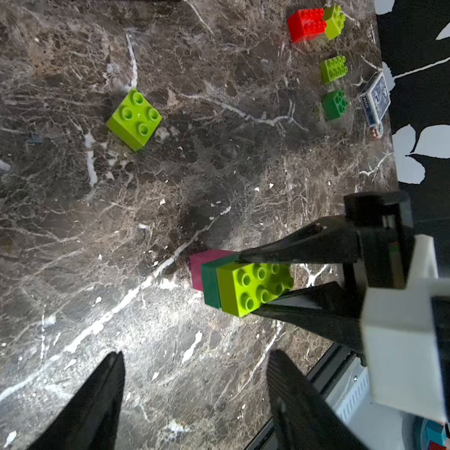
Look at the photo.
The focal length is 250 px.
The vertical direction in the picture that takes the lime square brick near (134,120) to the dark green block near (209,278) is down.
To place the dark green block near (209,278) at the lime square brick near (134,120), the robot would have to move it horizontally to the left in the image.
